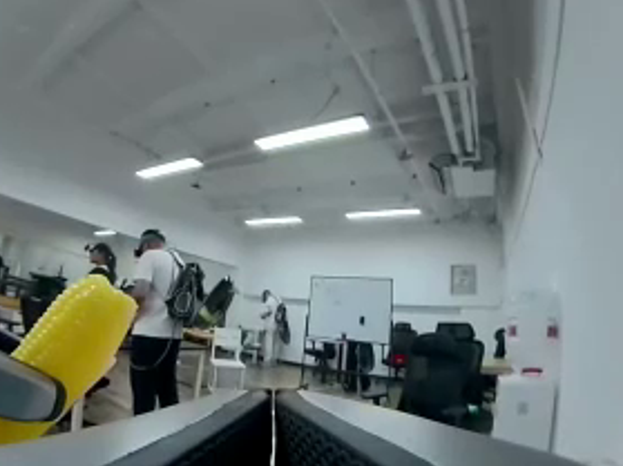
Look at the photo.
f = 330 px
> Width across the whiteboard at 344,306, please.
112 cm
